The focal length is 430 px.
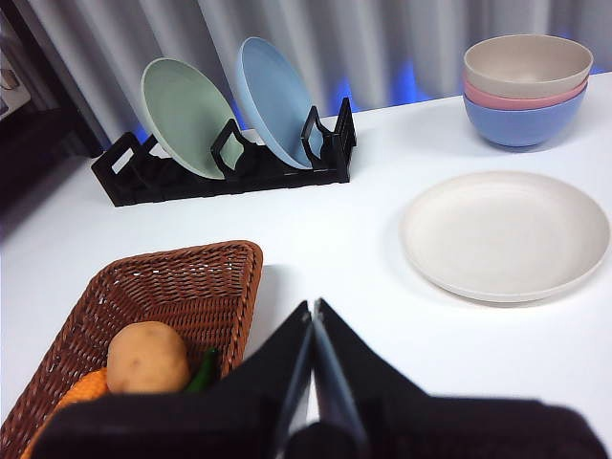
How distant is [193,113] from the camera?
684 mm

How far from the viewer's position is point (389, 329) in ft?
1.34

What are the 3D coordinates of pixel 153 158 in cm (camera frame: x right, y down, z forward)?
(-28.1, -12.3, 75.8)

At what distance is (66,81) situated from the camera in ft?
2.71

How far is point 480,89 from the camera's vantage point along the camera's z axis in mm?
537

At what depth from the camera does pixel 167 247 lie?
23.57 inches

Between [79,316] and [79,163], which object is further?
[79,163]

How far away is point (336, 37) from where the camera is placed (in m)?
0.73

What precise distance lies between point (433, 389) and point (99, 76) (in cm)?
79.5

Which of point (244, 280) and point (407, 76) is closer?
point (244, 280)

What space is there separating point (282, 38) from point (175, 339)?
21.42 inches

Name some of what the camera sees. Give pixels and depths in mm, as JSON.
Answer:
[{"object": "potato", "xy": [146, 357], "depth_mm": 356}, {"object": "green plate", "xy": [186, 115], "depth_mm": 671}, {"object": "basket", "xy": [183, 288], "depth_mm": 479}, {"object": "corn", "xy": [81, 392], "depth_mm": 364}, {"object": "green cucumber", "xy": [203, 371], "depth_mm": 381}, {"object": "cream plate", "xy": [502, 234], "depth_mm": 464}]

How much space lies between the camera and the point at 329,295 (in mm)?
461

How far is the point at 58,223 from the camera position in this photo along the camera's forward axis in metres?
0.72

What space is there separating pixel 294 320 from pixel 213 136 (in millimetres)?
636

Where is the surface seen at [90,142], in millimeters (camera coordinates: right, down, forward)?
(-463, -177, 898)

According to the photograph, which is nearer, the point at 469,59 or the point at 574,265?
the point at 574,265

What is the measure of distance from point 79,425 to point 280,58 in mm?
671
